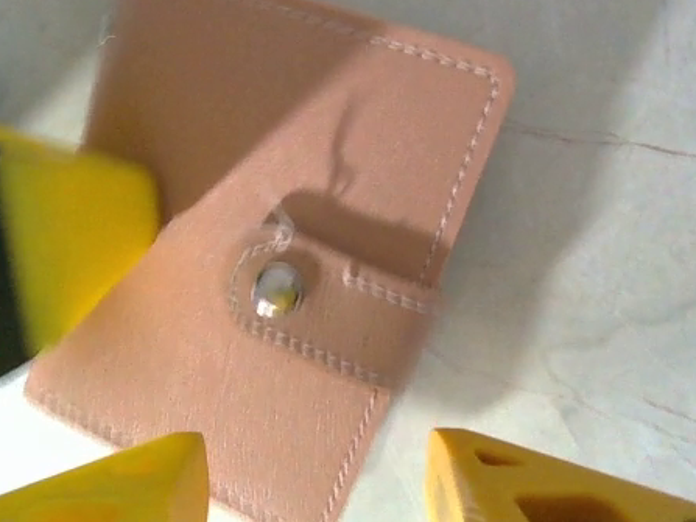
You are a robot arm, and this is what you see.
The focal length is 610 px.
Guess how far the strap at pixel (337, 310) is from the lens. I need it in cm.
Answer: The camera is separated from the strap at pixel (337, 310) by 11.6 centimetres.
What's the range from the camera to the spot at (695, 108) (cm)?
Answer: In camera coordinates, the spot at (695, 108) has a depth of 11.1 centimetres.
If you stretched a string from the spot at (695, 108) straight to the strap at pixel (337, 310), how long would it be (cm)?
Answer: The spot at (695, 108) and the strap at pixel (337, 310) sit about 7.3 centimetres from each other.
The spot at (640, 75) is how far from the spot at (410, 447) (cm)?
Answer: The segment joining the spot at (410, 447) and the spot at (640, 75) has a length of 8.8 centimetres.
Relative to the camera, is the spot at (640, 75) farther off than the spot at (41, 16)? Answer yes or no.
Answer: no
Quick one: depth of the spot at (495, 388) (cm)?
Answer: In camera coordinates, the spot at (495, 388) has a depth of 13.1 centimetres.
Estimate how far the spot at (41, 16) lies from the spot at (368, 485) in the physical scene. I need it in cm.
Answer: The spot at (41, 16) lies at a distance from the spot at (368, 485) of about 13.1 centimetres.
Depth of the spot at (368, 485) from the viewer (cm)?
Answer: The camera is separated from the spot at (368, 485) by 14.3 centimetres.
